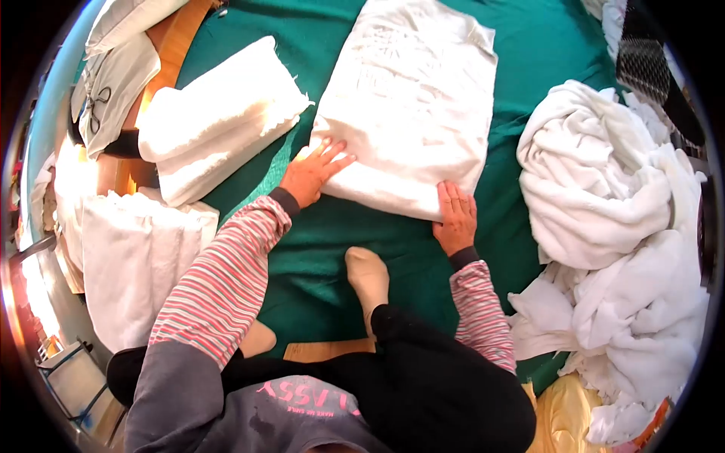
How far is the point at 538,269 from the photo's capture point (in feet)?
1.796

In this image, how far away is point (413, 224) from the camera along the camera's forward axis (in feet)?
1.665

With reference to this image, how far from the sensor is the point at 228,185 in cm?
43.3

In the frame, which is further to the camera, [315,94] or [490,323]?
[315,94]

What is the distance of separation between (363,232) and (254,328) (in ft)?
1.069

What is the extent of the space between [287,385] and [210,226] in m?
0.369

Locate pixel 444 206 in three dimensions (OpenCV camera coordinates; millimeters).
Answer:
(151, -49, 416)

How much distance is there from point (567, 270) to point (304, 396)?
2.065 feet

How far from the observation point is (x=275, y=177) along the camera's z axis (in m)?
0.445

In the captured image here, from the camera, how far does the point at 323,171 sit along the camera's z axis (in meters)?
0.387

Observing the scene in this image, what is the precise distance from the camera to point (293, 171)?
0.375 meters

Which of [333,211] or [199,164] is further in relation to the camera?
[333,211]

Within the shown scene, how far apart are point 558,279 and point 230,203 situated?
34.22 inches

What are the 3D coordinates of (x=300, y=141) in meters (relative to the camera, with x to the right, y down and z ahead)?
(-0.128, -0.183, 0.426)

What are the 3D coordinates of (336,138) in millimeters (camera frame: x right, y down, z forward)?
(-52, -180, 413)

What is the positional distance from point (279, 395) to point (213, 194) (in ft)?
1.411

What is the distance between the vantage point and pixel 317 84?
38.6 centimetres

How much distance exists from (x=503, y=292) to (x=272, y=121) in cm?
68.3

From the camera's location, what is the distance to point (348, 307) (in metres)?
0.517

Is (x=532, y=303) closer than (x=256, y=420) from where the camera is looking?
No

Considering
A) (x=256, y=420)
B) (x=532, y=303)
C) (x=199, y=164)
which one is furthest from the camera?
(x=532, y=303)

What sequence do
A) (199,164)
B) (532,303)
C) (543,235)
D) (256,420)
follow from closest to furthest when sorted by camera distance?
(256,420)
(199,164)
(543,235)
(532,303)

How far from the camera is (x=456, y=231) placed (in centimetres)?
41.0
